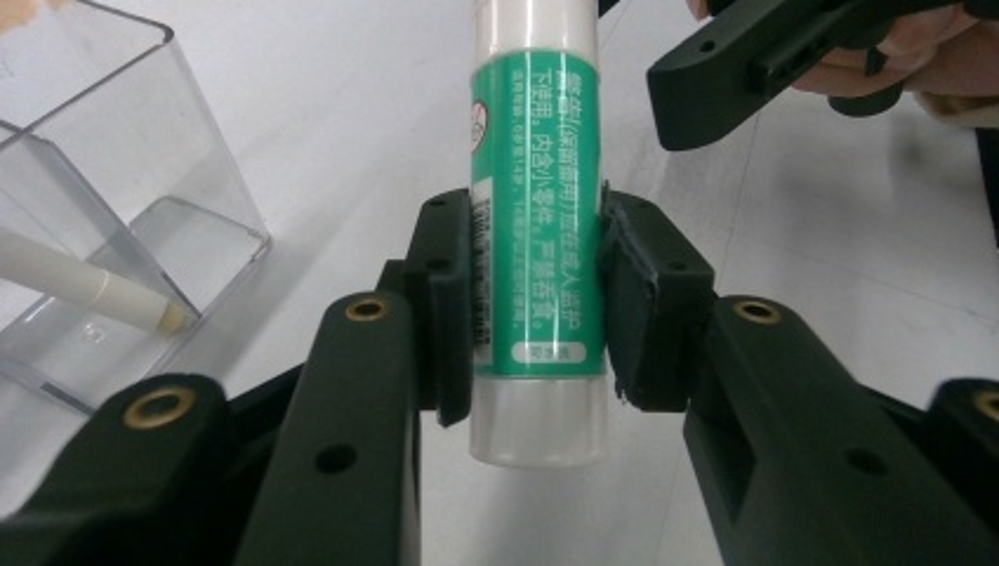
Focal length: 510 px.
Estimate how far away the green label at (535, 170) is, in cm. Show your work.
Physical size ≈ 5.6 cm
Opposite edges: (534, 52), (539, 375)
Size in the image = √((539 - 534)² + (375 - 52)²) = 323 px
Depth = focal length × physical size / size in the image = 510 × 5.6 / 323 = 8.8 cm
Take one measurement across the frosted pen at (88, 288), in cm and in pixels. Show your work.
Physical size ≈ 1.2 cm
Opposite edges: (81, 307), (97, 267)
Size in the image = √((97 - 81)² + (307 - 267)²) = 43 px
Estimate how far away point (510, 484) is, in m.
0.16
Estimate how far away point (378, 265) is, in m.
0.20
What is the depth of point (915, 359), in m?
0.19
